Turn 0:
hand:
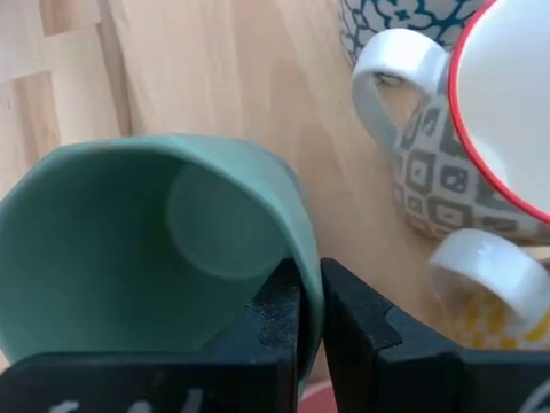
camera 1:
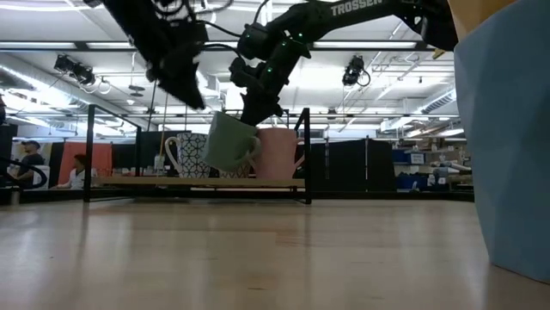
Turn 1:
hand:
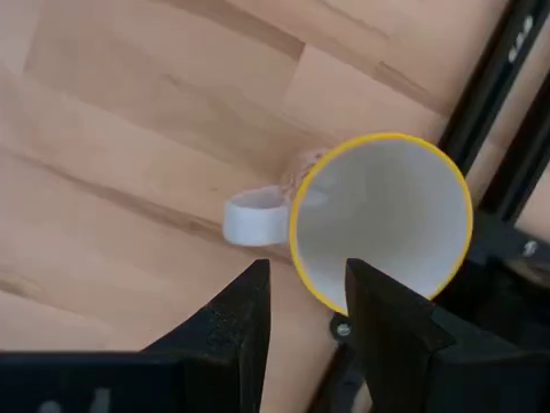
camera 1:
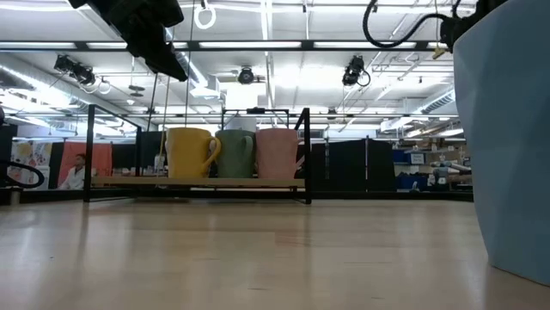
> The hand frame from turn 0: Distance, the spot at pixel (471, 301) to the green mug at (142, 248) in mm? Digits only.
134
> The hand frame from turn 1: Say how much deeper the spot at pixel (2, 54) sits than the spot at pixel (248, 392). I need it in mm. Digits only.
157
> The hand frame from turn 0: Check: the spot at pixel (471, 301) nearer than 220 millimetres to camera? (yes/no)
yes
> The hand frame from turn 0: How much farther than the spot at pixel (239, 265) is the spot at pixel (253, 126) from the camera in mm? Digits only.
51
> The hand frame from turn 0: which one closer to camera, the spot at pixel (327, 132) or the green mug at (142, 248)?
green mug at (142, 248)
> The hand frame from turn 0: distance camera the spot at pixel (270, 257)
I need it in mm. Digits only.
164
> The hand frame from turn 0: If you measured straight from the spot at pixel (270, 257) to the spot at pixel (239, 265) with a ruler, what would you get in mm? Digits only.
15
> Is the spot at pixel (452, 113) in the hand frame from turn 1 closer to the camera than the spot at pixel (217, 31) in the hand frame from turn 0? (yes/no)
no
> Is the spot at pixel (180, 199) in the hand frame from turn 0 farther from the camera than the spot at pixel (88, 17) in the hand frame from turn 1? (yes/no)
no
